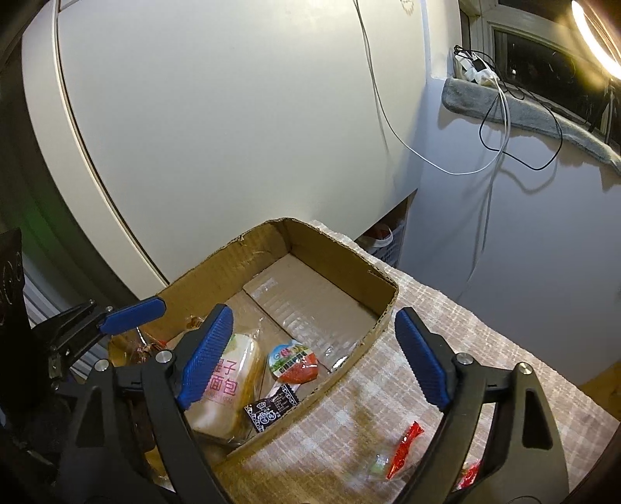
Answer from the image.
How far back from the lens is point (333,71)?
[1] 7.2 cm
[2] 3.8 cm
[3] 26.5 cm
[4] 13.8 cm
[3] 26.5 cm
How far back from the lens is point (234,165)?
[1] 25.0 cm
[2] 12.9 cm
[1] 25.0 cm
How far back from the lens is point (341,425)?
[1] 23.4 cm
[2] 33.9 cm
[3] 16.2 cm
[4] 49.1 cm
[3] 16.2 cm
